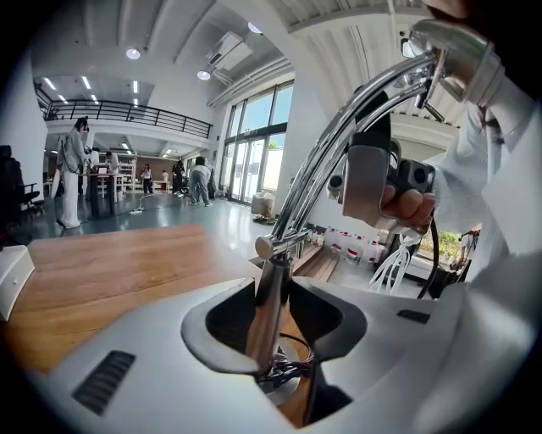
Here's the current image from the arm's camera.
Input: From the camera, how far is pixel <205, 254>?
A) 0.48 m
B) 0.99 m
Output: A) 0.48 m
Input: checking depth order, pixel <306, 146> or pixel <186, 138> nearer the camera?
A) pixel <186, 138>
B) pixel <306, 146>
Output: B) pixel <306, 146>
Input: Give the depth of pixel <269, 169> relative to the camera.
A) 3.93 m
B) 8.54 m
Output: A) 3.93 m
Input: From this vantage point, how far off is pixel <295, 169>?
A) 4.25 m
B) 3.00 m
Output: B) 3.00 m
Input: Determine the distance from pixel <186, 138> to pixel <295, 169>.
A) 8.83 m
B) 5.32 m
Output: B) 5.32 m
